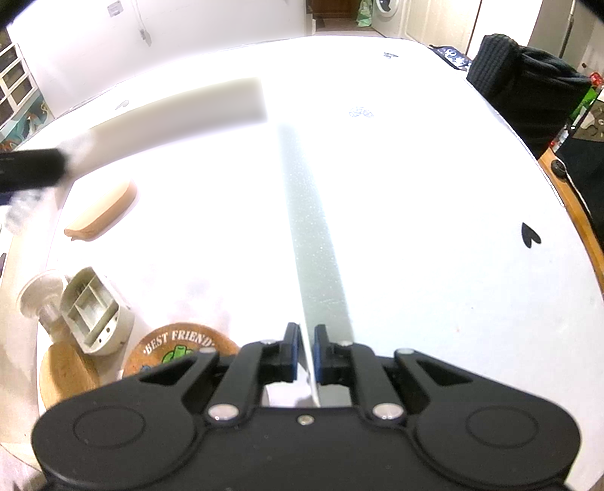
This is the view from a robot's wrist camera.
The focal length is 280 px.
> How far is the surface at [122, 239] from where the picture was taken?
0.205 m
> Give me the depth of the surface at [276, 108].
0.274 m
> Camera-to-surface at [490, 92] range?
0.306 m
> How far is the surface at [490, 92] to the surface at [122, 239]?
0.514 m
